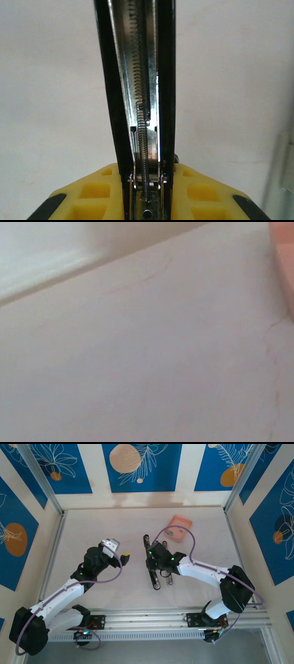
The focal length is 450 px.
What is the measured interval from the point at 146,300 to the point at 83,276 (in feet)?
0.334

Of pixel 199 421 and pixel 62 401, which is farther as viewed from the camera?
pixel 62 401

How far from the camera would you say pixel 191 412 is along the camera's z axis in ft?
1.220

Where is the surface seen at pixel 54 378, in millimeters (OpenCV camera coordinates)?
(-87, 45, 432)

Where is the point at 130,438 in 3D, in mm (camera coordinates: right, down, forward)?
(-13, 87, 361)

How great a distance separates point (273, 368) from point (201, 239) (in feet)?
0.843

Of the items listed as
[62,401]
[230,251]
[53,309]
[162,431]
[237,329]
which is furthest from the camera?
[230,251]

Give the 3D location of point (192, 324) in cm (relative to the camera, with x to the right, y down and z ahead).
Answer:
(4.8, -0.8, 46.3)

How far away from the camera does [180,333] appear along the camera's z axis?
1.492 ft

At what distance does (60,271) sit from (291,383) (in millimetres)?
327

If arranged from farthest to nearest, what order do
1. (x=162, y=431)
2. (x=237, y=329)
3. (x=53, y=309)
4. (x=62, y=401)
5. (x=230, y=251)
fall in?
(x=230, y=251), (x=53, y=309), (x=237, y=329), (x=62, y=401), (x=162, y=431)

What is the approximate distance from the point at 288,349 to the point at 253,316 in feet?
0.204

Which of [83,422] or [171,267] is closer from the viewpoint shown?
[83,422]

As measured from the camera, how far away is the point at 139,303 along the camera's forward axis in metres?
0.505

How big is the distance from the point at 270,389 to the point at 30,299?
306 millimetres

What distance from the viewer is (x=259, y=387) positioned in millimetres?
381

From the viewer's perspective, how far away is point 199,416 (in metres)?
0.366

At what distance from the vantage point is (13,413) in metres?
0.405

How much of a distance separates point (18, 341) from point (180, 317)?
0.564ft

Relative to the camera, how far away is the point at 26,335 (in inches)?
19.34

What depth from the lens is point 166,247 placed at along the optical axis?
593 millimetres

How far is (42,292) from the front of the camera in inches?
21.74

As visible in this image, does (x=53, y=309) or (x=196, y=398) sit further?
(x=53, y=309)
